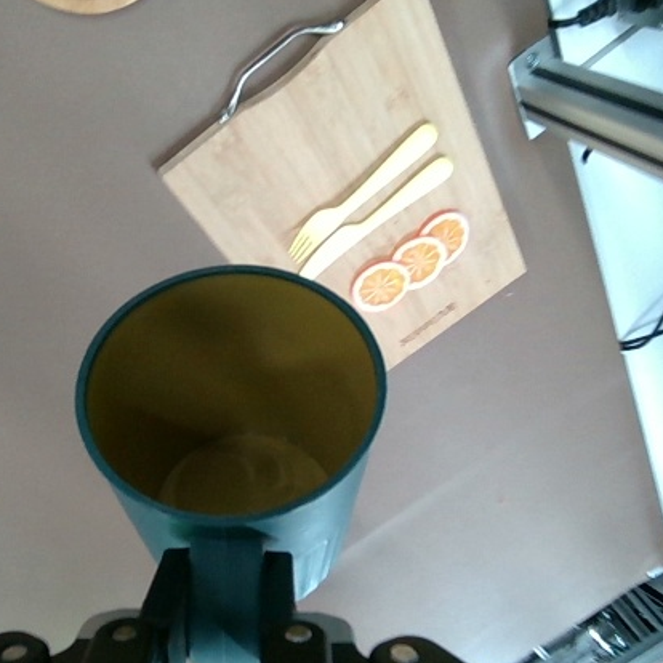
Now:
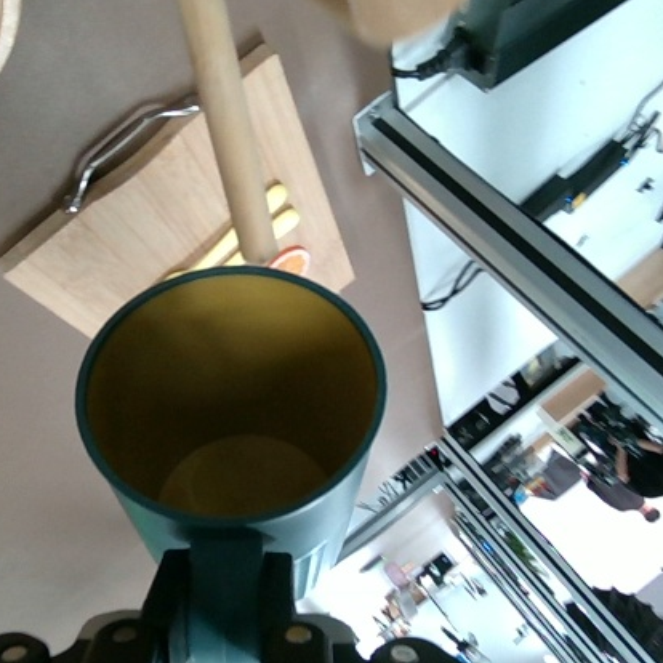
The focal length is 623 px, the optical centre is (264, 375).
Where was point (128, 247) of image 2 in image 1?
[277, 170]
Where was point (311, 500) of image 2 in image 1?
moved
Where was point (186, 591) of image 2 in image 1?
on the gripper
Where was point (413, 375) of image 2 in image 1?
[619, 448]
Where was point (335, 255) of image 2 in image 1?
[499, 233]
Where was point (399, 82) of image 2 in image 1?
[560, 33]
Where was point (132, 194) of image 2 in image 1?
[280, 108]
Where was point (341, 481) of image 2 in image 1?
moved
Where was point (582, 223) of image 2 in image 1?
out of view
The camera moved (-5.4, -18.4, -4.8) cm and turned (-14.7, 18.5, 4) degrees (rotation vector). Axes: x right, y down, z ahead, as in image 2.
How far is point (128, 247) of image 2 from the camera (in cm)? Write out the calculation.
Match in image 1: (277, 170)
Lens distortion: small
With the camera's turn undone = (277, 170) rotated by (14.7, -18.5, -4) degrees = (32, -40)
Parallax in y = -40 - 247 = -287 px
Pixels from centre = -40 - 375 = -415 px
Depth = (focal length * move down - pixels from centre * move ahead) / parallax = (623 * (-18.4) - (-415) * (-4.8)) / (-287) = (-11463.2 - 1992) / (-287) = -13455.2 / (-287) = 46.9 cm
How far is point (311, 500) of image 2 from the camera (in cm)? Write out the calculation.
Match in image 1: it moved, so can't triangulate
Estimated depth ~ 14.0 cm
